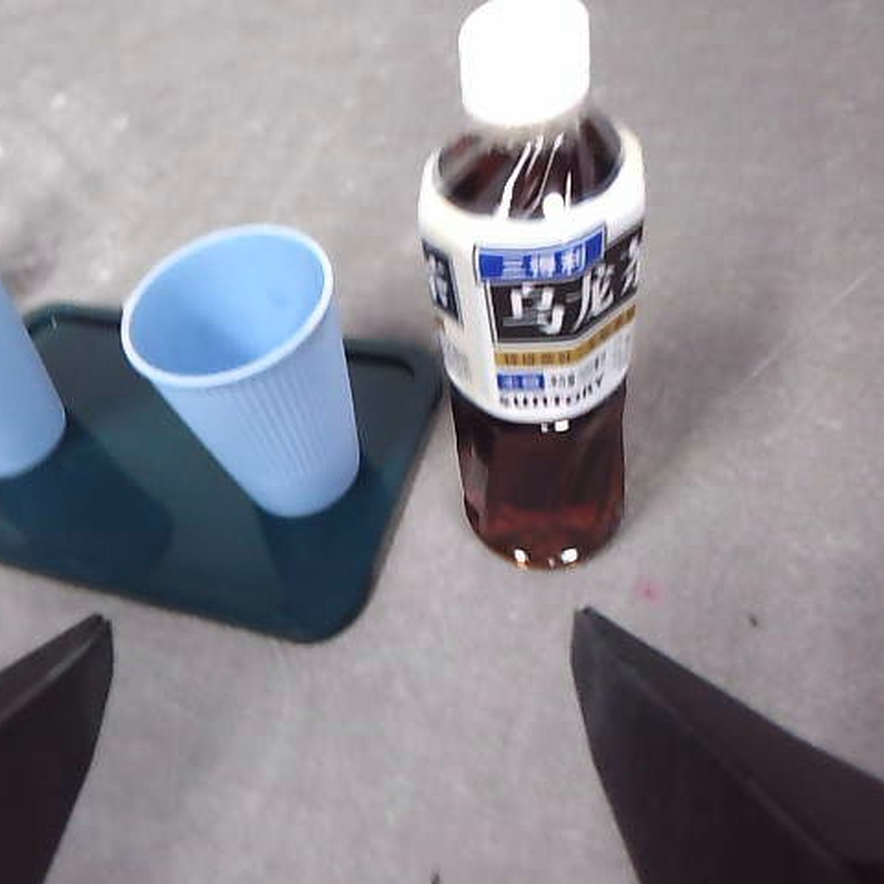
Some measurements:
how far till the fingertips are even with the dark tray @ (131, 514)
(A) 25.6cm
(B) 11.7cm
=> (A)
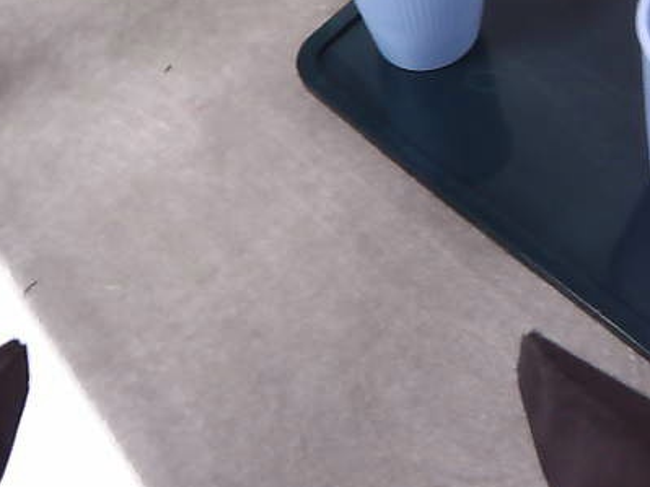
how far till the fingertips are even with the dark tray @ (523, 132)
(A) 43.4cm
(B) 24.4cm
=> (B)
